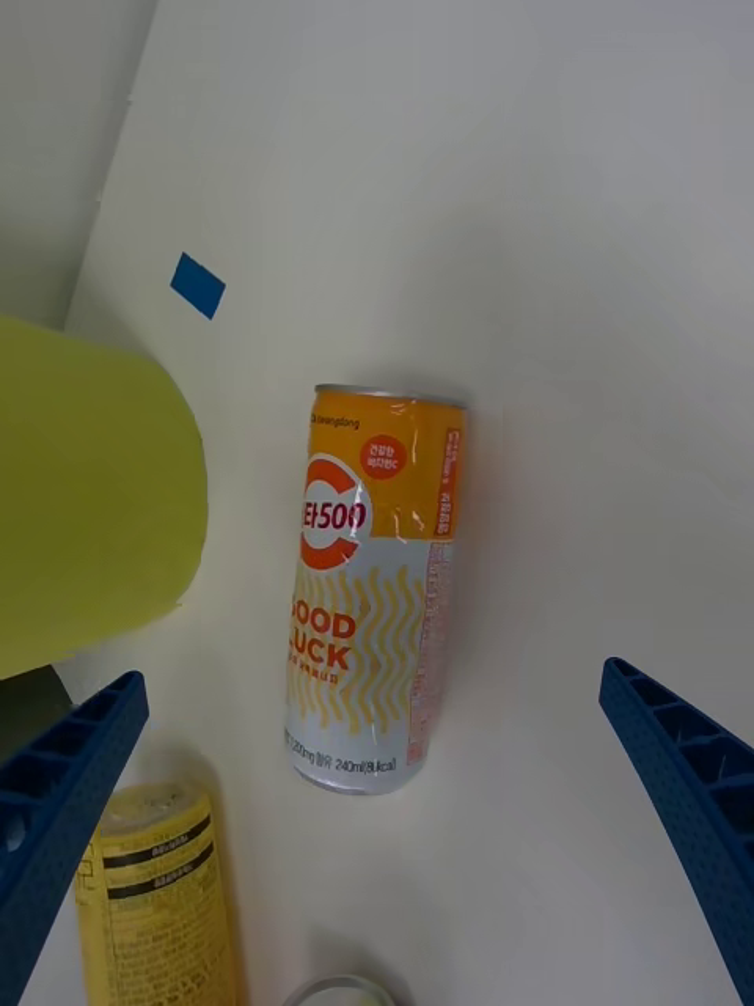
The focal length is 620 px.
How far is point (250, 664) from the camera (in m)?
0.289
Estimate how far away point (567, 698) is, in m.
0.205
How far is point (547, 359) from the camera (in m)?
0.204
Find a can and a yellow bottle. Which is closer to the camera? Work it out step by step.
Can: at (374, 582), depth ~ 19.0 cm
Yellow bottle: at (156, 896), depth ~ 26.2 cm
Depths: 19.0 < 26.2
Closer to the camera: can
